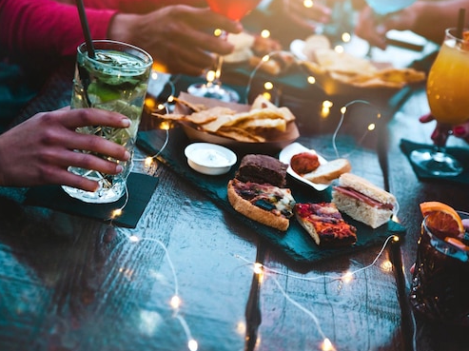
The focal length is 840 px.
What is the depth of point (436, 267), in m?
0.759
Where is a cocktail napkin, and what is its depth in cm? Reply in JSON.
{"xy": [99, 210], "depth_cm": 80.5}
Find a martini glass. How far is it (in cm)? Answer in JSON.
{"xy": [232, 7], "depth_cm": 110.7}
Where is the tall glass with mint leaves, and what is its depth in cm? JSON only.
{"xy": [112, 95], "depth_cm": 80.0}
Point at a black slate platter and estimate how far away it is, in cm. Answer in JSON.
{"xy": [274, 237], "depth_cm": 81.8}
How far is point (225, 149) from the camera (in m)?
0.943
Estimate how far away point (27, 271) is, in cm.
71.3
